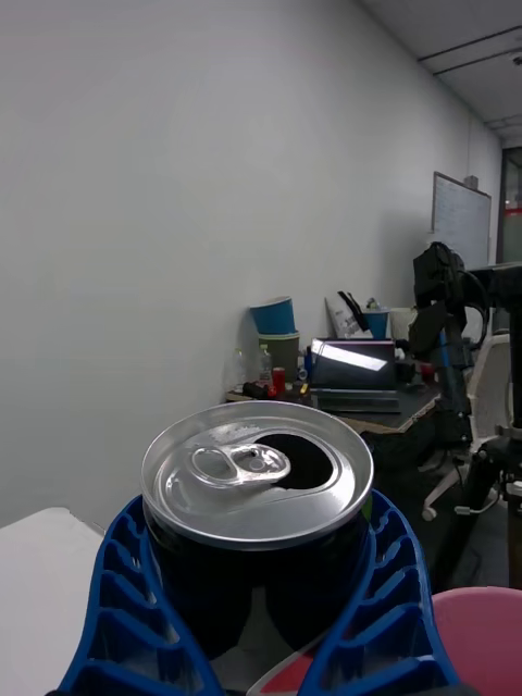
**Question:** For my depth test, please say which of point 74,34 and point 414,446 is the farther object.
**Answer:** point 74,34

**Question:** Range to point 41,259?
**Answer:** Depth: 1.25 meters.

**Question:** distance from camera to point 107,0?
**Answer:** Close to 1.34 meters.

**Question:** Say the depth of point 137,302.
**Answer:** Approximately 1.53 meters.

